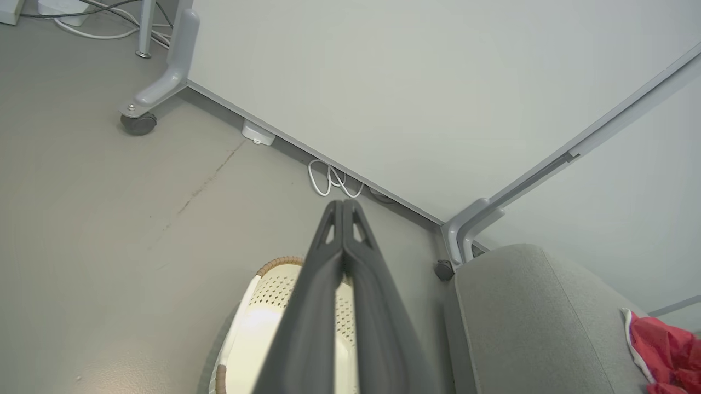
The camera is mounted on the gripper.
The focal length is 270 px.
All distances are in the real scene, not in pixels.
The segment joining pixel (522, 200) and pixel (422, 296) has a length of 0.459 m.
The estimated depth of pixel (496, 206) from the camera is 0.891 m.
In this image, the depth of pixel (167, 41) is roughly 0.851 m.
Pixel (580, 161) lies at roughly 0.751 m from the camera.
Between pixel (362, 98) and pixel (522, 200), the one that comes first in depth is pixel (362, 98).
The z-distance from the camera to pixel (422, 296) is 0.779 m.
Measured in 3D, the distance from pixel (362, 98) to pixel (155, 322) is 0.625 m.
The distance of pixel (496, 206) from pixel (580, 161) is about 0.261 m.
